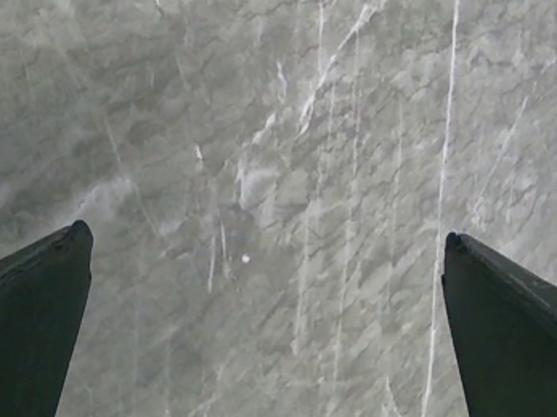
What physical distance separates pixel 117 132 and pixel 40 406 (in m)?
0.145

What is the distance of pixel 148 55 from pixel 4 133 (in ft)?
0.214

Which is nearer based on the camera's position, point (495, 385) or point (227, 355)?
point (495, 385)

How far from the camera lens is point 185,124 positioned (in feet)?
0.882

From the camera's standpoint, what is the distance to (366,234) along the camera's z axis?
342mm

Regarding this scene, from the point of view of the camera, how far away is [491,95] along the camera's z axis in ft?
1.308

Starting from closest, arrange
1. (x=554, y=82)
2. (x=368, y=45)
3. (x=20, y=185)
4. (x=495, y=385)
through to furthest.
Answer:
1. (x=495, y=385)
2. (x=20, y=185)
3. (x=368, y=45)
4. (x=554, y=82)

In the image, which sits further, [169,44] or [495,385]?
[169,44]

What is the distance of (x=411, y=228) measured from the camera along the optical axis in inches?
14.32

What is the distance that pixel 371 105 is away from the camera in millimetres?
334

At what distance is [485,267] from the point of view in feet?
0.389

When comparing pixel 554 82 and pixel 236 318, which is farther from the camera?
pixel 554 82

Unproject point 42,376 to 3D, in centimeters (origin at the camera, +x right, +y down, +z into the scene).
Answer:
(-4.6, 3.2, 12.5)

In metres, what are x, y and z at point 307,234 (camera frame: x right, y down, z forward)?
(0.015, 0.013, 0.317)

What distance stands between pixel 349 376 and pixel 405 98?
0.156 m

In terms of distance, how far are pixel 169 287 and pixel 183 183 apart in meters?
0.045

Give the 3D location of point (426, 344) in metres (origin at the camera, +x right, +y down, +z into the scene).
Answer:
(0.089, 0.081, 0.382)

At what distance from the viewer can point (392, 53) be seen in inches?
13.40

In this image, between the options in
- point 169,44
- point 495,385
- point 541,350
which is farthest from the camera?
point 169,44

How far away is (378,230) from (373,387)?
0.291ft

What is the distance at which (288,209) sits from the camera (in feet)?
1.009

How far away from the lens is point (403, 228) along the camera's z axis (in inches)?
14.17

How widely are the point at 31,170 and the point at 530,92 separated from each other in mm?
335
